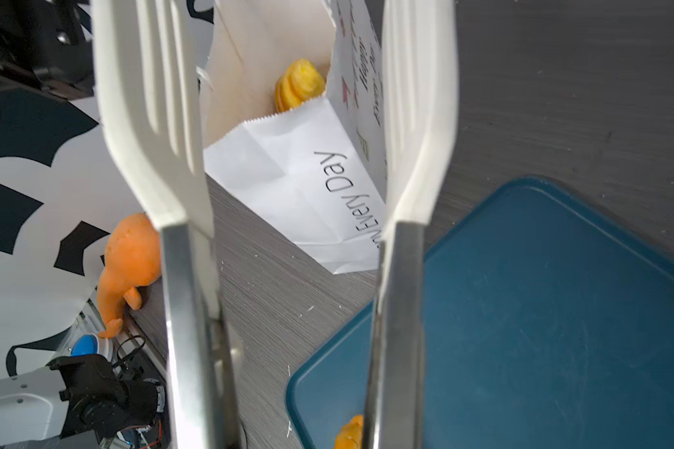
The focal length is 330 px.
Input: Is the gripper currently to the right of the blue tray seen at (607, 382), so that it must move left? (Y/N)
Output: N
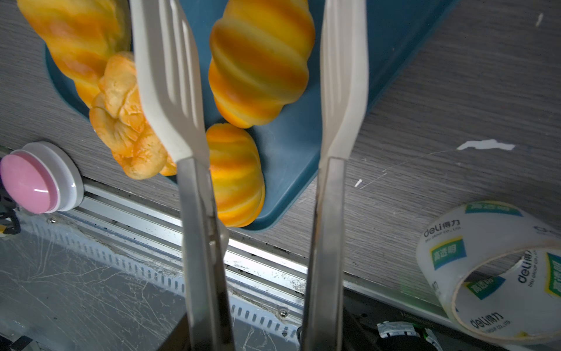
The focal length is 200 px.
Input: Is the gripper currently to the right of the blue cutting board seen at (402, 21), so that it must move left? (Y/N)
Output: N
